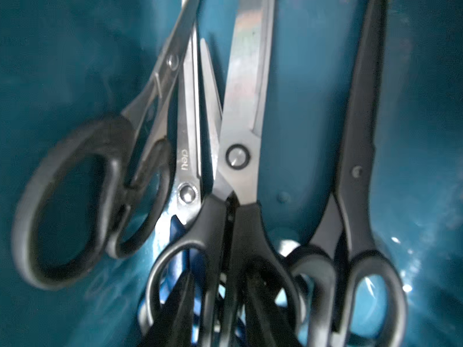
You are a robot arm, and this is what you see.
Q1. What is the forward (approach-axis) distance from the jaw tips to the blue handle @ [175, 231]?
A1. 0.007 m

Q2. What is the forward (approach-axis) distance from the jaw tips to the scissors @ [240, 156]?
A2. 0.009 m

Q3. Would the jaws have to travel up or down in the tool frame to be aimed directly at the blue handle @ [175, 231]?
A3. up

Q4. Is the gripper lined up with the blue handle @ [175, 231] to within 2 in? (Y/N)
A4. Y

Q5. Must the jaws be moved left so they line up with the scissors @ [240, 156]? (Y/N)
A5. N

